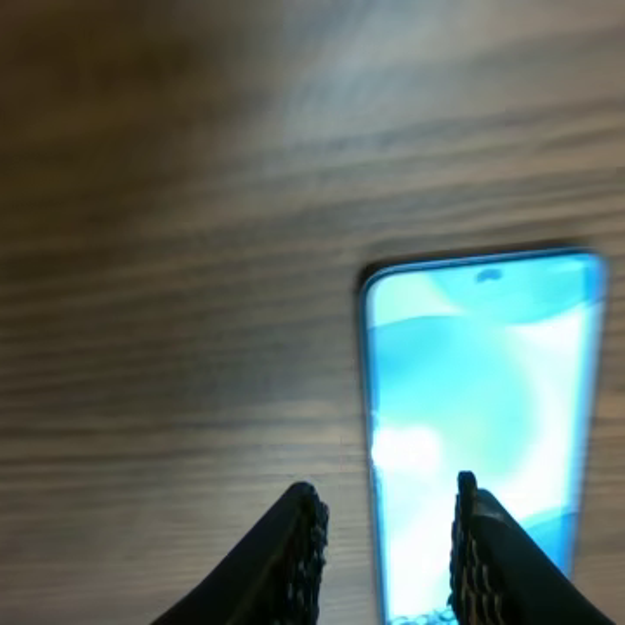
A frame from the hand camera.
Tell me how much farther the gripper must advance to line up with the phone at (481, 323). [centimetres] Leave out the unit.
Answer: 8
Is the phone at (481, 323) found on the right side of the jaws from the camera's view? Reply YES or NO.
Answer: YES
